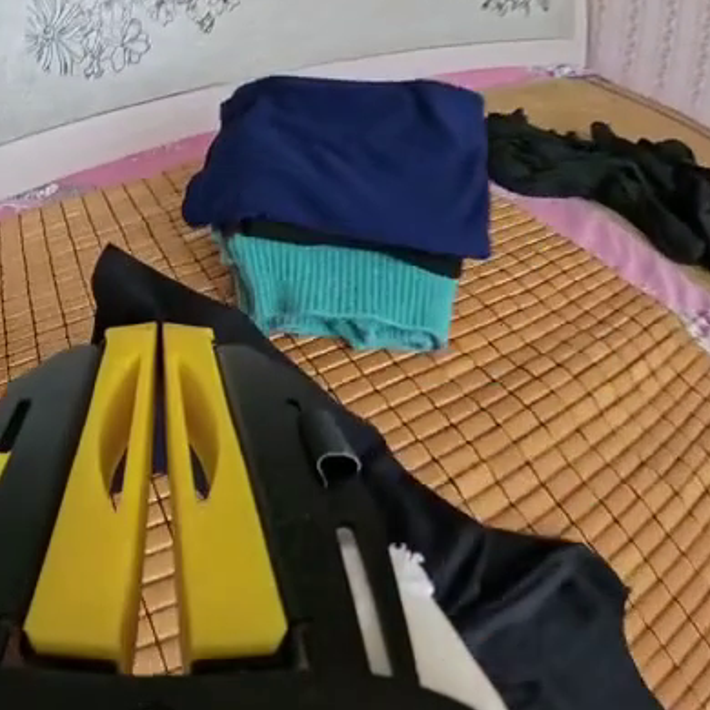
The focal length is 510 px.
**Question:** i need the depth for the spot at pixel [97, 594]
Round it.
**Answer:** 6 centimetres

**Question:** What's the distance to the spot at pixel [385, 35] from the camera position? Round it.
**Answer:** 116 centimetres

**Question:** Compute the depth of the spot at pixel [197, 572] in camera coordinates. Round it.
**Answer:** 6 centimetres

